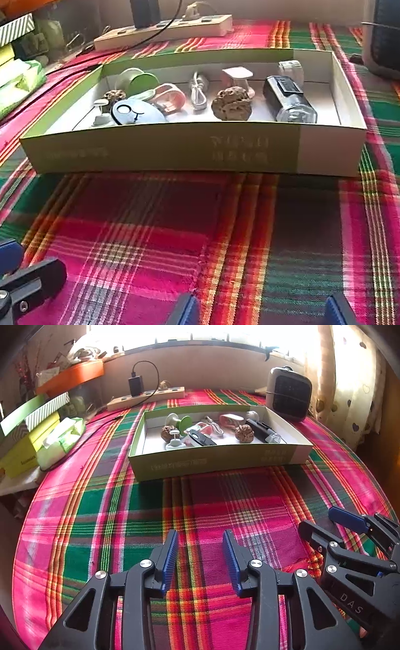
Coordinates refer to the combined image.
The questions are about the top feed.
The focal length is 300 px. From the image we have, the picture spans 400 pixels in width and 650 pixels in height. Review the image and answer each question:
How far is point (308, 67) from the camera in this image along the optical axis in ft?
0.888

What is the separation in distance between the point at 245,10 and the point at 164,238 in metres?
0.571

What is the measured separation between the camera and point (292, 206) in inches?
6.29

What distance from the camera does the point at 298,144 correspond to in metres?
0.163

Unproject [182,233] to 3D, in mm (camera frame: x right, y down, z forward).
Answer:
(-10, 37, 157)

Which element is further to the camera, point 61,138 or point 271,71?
point 271,71

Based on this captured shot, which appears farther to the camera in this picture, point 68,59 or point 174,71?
point 68,59

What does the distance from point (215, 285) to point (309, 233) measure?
55mm

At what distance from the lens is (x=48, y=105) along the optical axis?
14.26 inches

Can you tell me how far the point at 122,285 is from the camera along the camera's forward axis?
137mm

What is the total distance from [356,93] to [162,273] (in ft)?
0.790

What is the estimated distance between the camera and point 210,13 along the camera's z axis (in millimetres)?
558

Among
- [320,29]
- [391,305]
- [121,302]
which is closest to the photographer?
[391,305]

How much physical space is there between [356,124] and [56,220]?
199 mm

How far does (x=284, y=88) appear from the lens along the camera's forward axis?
0.223m

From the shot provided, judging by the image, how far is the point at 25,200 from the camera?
0.692ft

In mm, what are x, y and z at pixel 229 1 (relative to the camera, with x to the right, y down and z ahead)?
(45, -347, 586)
